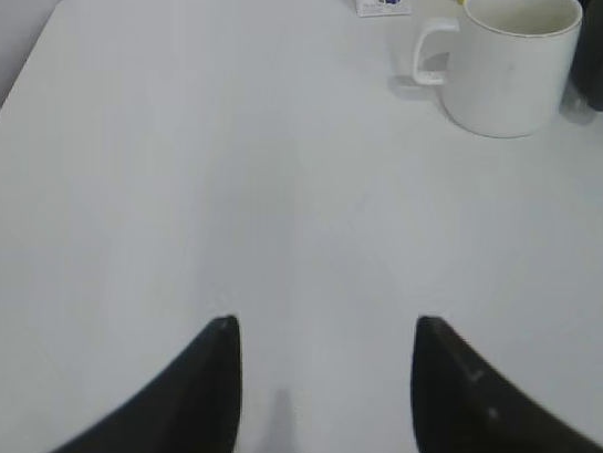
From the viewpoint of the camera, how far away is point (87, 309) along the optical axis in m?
0.33

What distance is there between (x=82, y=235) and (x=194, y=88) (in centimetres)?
17.3

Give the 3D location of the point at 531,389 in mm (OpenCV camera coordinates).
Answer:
(119, 84, 284)

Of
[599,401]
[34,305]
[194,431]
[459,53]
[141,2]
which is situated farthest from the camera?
[141,2]

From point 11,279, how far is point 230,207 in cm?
14.3

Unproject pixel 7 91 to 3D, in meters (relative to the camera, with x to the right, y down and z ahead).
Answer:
(-0.274, -0.126, 0.514)

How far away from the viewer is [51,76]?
492 mm

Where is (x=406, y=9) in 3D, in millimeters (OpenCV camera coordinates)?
(105, -218, 541)

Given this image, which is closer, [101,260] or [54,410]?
[54,410]

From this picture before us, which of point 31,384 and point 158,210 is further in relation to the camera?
point 158,210

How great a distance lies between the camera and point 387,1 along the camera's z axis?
532 mm

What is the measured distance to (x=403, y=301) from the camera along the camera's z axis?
32.2cm

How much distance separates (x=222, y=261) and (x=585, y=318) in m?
0.22

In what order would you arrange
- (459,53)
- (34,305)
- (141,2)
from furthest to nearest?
(141,2) > (459,53) > (34,305)

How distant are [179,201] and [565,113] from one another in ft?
1.00

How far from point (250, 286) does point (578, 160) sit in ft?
0.83

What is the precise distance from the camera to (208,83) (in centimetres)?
47.9

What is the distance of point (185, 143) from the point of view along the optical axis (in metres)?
0.43

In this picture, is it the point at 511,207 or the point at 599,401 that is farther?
the point at 511,207

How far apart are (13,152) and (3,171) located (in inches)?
0.83

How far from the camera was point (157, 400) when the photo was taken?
85mm

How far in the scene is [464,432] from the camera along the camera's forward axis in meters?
0.08

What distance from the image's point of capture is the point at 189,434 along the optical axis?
0.08 m
